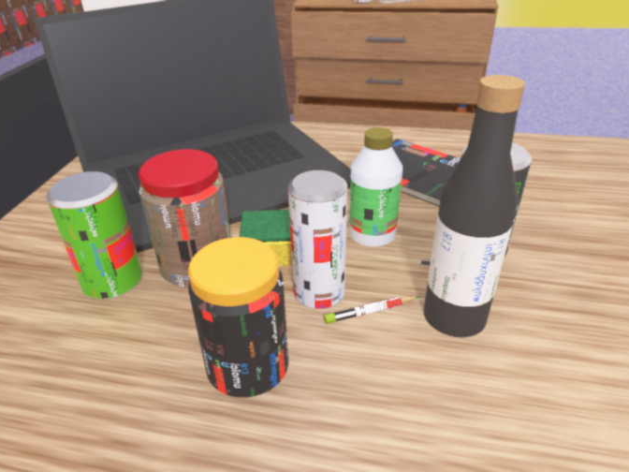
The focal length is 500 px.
(1) What's the additional depth of point (317, 307) compared with point (213, 326)? Give it in cm. No need to be exact.
Solution: 13 cm.
(2) Say the depth of the pencil at pixel (367, 309). Give it in cm. No need to be exact.
Solution: 50 cm.
(3) Would you say the bottle at pixel (475, 215) sits under 70 cm away from the camera? Yes or no?
Solution: Yes.
(4) does the can at pixel (318, 237) sit further than 20 cm away from the lens
Yes or no?
Solution: Yes.
(5) So how much further back is point (191, 93) than point (314, 188), then? Give it in cm. No need to be exact.
Solution: 33 cm.
(6) Does point (312, 214) lie farther from the camera than point (443, 169)? Yes or no?
Solution: No.
(7) Give the depth of point (589, 153) relative to the camera. Give it in cm. No need to be exact.
Solution: 77 cm.
